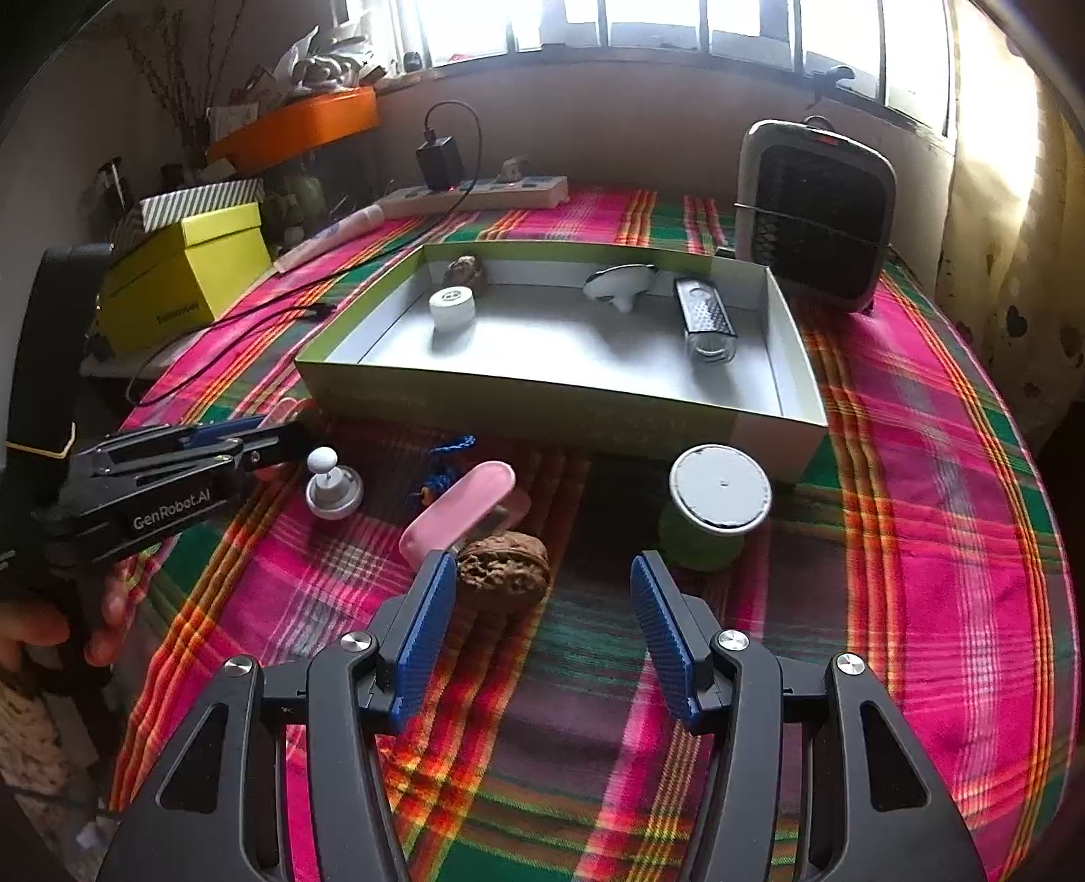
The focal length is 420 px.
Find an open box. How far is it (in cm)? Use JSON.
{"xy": [542, 400], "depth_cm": 15.6}
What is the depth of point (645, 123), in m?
0.425
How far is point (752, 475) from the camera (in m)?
0.122
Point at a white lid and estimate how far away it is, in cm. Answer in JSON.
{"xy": [719, 495], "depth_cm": 11.9}
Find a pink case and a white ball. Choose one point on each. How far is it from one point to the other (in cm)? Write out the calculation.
Pink case: pixel (460, 509), depth ≈ 13.5 cm
White ball: pixel (331, 488), depth ≈ 15.1 cm
Difference across the image ≈ 5.7 cm
Depth difference = 15.1 - 13.5 = 1.6 cm
Straight-line distance = sqrt(difference across the image^2 + depth difference^2) = sqrt(5.7^2 + 1.6^2) = 5.9 cm
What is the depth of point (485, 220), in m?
0.399
